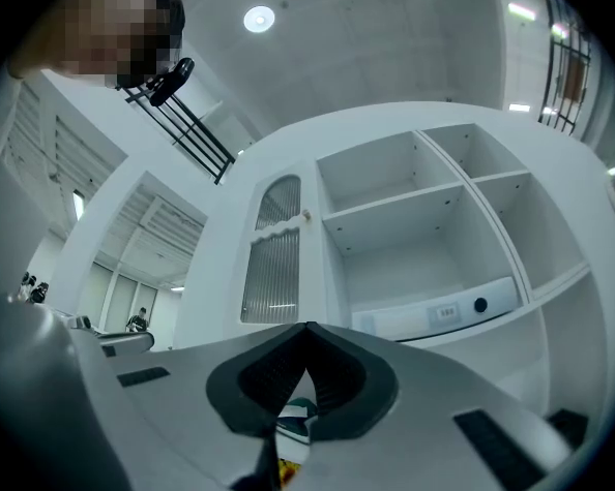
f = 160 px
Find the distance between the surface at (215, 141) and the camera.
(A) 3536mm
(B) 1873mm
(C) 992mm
(B) 1873mm

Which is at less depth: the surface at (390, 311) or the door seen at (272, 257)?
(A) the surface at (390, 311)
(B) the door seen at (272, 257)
(A) the surface at (390, 311)

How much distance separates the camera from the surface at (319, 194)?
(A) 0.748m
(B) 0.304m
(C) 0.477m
(C) 0.477m

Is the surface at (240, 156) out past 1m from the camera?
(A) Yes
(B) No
(A) Yes

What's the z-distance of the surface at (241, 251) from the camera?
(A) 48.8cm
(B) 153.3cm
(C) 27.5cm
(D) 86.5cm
(A) 48.8cm

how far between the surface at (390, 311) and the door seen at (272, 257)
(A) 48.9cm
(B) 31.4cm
(B) 31.4cm

